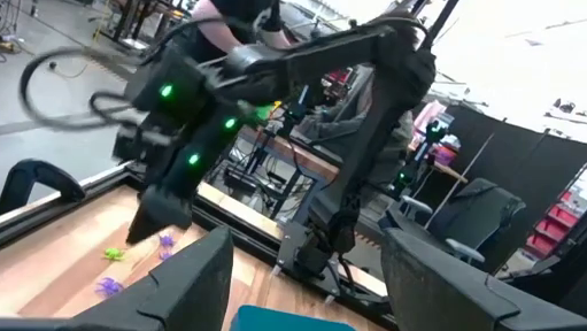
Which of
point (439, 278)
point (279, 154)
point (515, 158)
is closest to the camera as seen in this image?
point (439, 278)

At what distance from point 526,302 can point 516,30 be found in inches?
204.36

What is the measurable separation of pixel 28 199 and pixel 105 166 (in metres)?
2.25

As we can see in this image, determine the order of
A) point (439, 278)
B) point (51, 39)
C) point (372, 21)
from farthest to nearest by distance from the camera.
point (51, 39), point (372, 21), point (439, 278)

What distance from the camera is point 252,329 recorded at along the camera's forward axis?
43.2cm

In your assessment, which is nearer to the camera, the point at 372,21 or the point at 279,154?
the point at 372,21

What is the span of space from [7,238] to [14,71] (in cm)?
357.4

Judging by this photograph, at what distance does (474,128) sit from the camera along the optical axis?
4.13 metres

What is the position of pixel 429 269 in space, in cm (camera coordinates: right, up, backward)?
(2.9, -2.2, -8.0)

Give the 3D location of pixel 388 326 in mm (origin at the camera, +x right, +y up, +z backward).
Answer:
(173, -294, -670)

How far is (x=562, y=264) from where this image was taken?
61.6 cm

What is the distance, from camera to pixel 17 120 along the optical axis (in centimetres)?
247.2

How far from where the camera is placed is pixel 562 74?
4.29 metres

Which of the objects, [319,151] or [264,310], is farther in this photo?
[319,151]

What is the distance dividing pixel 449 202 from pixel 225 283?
298.8cm

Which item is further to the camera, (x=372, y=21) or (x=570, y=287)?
(x=570, y=287)

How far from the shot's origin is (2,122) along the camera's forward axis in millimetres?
2352

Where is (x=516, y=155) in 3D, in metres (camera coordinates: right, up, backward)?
(2.083, 0.088, -3.567)

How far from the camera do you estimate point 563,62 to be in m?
4.22

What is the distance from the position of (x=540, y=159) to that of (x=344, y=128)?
241.2cm

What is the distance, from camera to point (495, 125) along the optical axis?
12.980ft

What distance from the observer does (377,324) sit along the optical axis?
67.0 cm

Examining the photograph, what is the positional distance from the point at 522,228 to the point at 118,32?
577.7 centimetres
